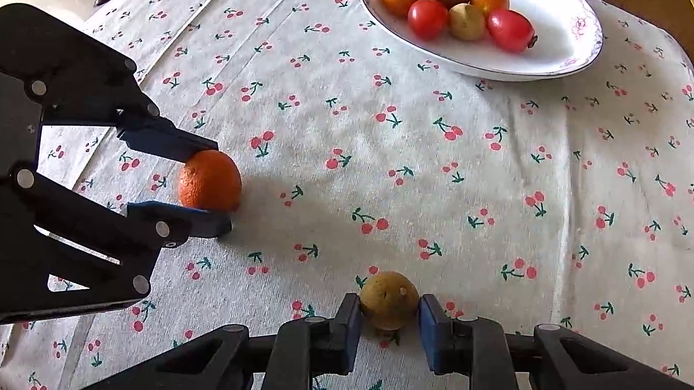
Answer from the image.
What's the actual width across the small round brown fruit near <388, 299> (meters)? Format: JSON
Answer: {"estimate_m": 0.023}
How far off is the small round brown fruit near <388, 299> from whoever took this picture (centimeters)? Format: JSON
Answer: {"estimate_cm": 13.5}
